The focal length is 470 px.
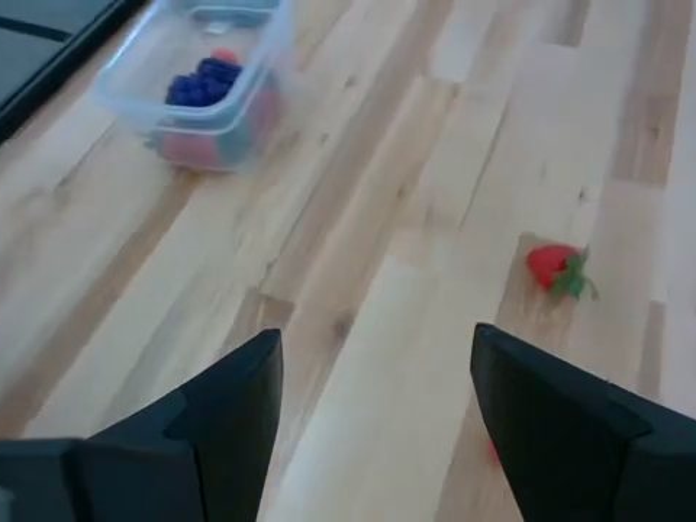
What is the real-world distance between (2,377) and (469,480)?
12.94 inches

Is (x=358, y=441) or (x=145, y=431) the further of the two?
(x=358, y=441)

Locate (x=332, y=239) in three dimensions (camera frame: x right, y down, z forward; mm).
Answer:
(-12, -16, 364)

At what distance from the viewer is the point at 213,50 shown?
0.457 m

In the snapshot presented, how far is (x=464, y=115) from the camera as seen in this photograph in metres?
0.420

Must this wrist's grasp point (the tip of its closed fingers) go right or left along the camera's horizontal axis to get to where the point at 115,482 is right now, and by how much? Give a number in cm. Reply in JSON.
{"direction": "left", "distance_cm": 2.7}

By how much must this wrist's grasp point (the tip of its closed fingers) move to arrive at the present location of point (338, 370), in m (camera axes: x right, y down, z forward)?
(-0.012, 0.052, 0.202)

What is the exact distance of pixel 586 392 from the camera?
7.2 centimetres

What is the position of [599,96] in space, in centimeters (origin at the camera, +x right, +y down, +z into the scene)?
(22.0, -14.4, 41.7)

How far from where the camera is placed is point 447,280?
1.109 ft

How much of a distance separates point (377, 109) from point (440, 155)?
7.9 cm

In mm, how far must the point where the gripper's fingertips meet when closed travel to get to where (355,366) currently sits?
208

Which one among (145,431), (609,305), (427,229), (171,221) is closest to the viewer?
(145,431)

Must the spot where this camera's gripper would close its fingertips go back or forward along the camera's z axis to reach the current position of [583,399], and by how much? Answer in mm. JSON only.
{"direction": "back", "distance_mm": 40}

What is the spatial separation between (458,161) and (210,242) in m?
0.213

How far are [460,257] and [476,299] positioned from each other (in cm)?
3.5

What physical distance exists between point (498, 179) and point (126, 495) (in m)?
0.376

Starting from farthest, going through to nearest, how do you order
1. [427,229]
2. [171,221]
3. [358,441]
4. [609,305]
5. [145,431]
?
[171,221] → [427,229] → [609,305] → [358,441] → [145,431]

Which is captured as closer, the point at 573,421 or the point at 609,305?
the point at 573,421

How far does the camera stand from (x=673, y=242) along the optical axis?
33.8 centimetres

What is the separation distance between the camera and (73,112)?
18.54 inches

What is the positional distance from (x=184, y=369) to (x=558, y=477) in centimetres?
29.0

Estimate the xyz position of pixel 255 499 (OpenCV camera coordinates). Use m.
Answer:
(-0.017, 0.043, 0.084)

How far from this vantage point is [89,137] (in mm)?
451

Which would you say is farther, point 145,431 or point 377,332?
point 377,332

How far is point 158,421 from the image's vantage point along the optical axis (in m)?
0.063

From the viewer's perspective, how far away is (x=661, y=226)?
0.345 metres
